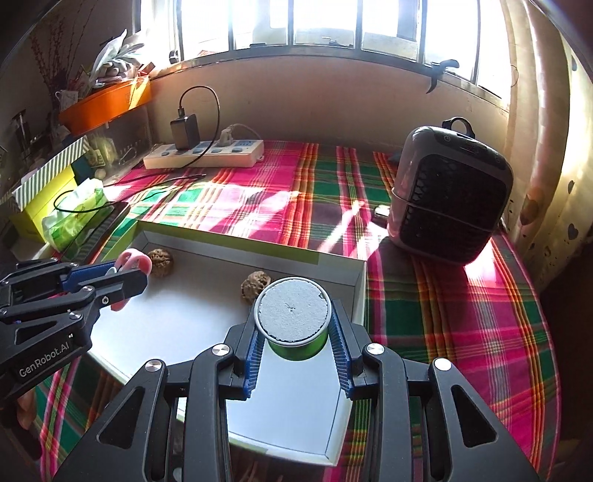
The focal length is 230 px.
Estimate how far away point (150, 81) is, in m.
0.374
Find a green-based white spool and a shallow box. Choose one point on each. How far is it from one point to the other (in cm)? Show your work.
Green-based white spool: at (293, 308), depth ≈ 9.6 cm
Shallow box: at (295, 415), depth ≈ 12.1 cm
Difference across the image ≈ 8.5 cm
Depth difference = 12.1 − 9.6 = 2.5 cm
Straight-line distance = √(difference across the image² + depth difference²) = √(8.5² + 2.5²) = 8.9 cm
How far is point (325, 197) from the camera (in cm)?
29.6
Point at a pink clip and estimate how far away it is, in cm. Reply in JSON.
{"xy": [132, 258], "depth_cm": 12.5}
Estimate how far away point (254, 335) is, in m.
0.089
